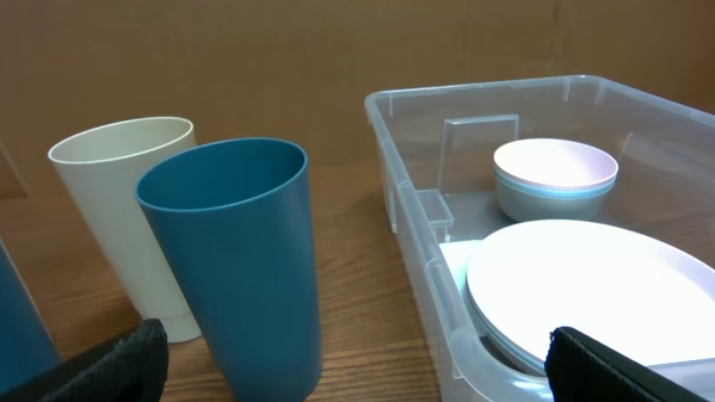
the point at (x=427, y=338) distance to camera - 302 millimetres
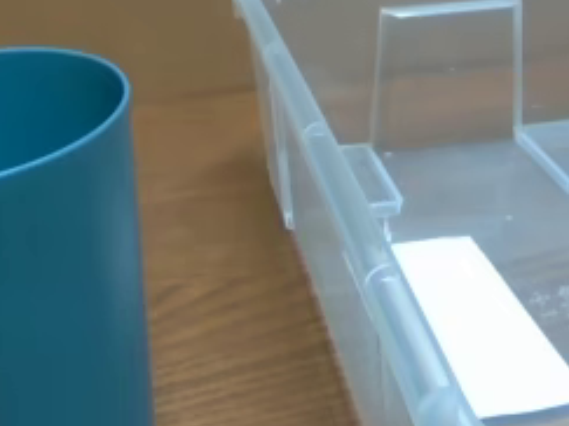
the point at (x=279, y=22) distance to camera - 445 millimetres
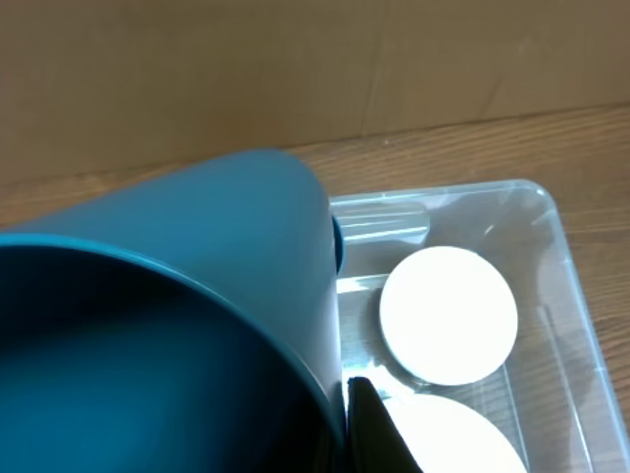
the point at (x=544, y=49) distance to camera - 429 millimetres
